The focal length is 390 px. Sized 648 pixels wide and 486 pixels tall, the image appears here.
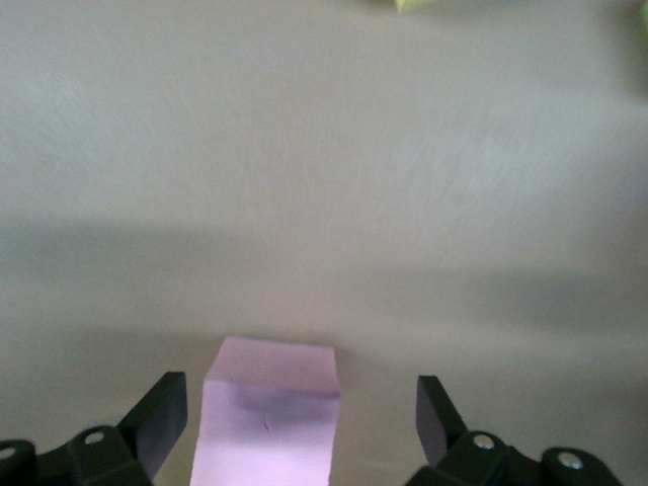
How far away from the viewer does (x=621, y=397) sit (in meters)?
0.256

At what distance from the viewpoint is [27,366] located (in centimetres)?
22.4

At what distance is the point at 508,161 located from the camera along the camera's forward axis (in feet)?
0.762

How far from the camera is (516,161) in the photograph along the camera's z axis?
233 mm

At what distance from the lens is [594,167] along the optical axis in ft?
0.779

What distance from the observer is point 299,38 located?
216 millimetres

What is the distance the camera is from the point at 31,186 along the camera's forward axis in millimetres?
214

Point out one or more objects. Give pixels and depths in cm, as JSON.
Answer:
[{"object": "purple block", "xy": [271, 410], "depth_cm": 17.4}]

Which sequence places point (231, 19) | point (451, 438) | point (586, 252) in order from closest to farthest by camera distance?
point (451, 438) → point (231, 19) → point (586, 252)

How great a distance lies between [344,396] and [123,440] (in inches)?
6.19

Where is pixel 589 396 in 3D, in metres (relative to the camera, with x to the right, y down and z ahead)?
(0.171, 0.097, 0.253)

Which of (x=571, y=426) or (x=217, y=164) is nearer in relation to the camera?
(x=217, y=164)

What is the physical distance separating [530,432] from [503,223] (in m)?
0.139

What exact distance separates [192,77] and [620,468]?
14.39 inches

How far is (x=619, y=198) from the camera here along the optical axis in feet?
0.792

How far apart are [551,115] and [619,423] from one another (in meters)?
0.206

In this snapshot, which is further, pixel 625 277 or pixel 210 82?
pixel 625 277

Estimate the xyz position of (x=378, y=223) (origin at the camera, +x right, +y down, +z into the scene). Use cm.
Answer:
(3.0, -1.4, 23.0)
